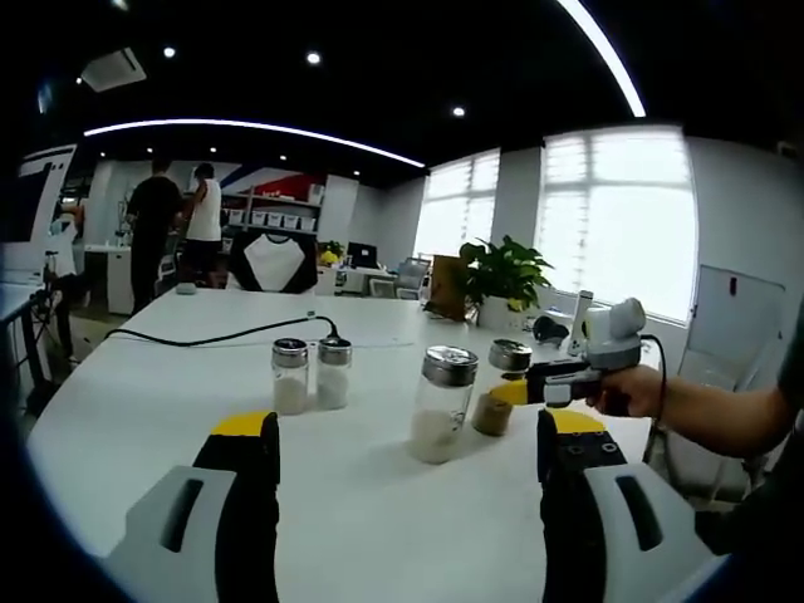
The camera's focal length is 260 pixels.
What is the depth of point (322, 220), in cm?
465.9
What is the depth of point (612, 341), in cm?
21.5
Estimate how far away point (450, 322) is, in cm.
100.1
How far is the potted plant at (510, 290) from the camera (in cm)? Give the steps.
Physical span ≈ 29.9 cm
Edges: (501, 245), (518, 323)
Span in the image = sqrt((518 - 501)^2 + (323 - 245)^2) = 80 px
Depth = focal length * physical span / span in the image = 260 * 29.9 / 80 = 97.2 cm
